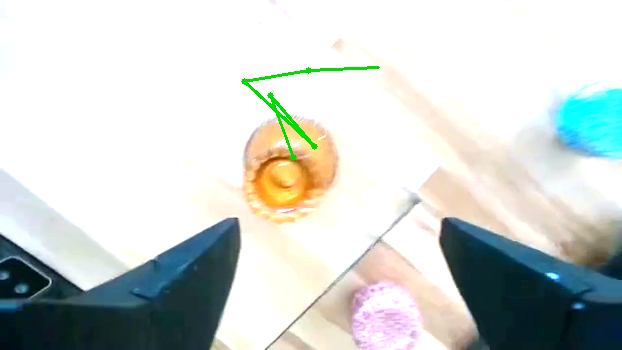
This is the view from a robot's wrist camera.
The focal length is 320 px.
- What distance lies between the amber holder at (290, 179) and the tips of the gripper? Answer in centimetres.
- 12.3 centimeters
